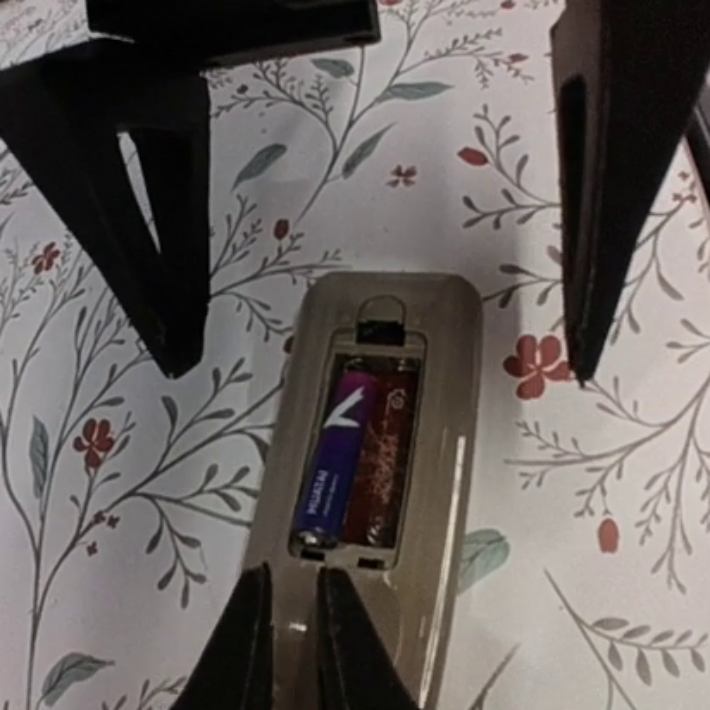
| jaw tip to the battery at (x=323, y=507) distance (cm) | 2.7 |
